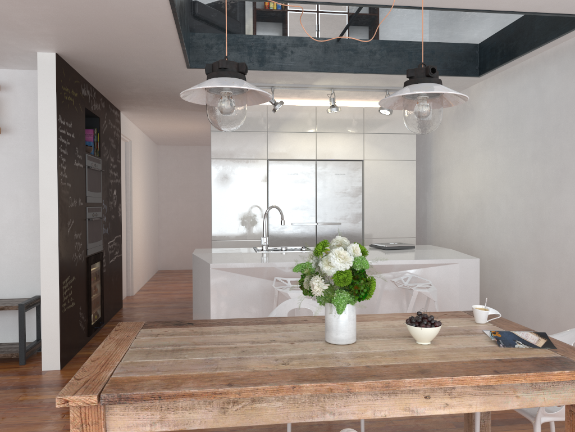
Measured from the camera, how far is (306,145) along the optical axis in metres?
5.72

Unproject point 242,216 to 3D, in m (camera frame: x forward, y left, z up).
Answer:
(5.64, 0.51, 0.00)

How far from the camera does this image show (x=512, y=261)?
14.4 feet

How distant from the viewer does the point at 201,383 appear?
1600mm

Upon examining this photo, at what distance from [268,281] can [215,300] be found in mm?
431

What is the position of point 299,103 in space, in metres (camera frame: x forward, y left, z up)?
(5.83, -0.14, 1.32)

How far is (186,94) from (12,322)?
11.4 feet

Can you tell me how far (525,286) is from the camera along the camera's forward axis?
4.20 meters

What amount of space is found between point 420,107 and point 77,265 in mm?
3513

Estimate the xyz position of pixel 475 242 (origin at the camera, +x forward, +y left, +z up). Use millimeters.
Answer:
(5013, -1897, -269)

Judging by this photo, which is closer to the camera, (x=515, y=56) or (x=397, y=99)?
(x=397, y=99)

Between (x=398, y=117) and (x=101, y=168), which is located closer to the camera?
(x=101, y=168)

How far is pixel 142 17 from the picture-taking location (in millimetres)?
3179

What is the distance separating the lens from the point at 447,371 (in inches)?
67.2

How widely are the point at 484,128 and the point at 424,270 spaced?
1.77 metres

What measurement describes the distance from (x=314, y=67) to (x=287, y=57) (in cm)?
26

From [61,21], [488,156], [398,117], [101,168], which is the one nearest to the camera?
[61,21]

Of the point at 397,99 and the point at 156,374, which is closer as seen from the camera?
the point at 156,374

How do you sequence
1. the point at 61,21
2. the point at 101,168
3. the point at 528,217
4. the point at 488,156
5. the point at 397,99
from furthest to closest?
the point at 101,168, the point at 488,156, the point at 528,217, the point at 61,21, the point at 397,99

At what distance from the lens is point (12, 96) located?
4388 mm

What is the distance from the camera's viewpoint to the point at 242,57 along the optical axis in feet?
14.4

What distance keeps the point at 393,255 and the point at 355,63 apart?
178 centimetres

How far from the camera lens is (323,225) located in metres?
5.77
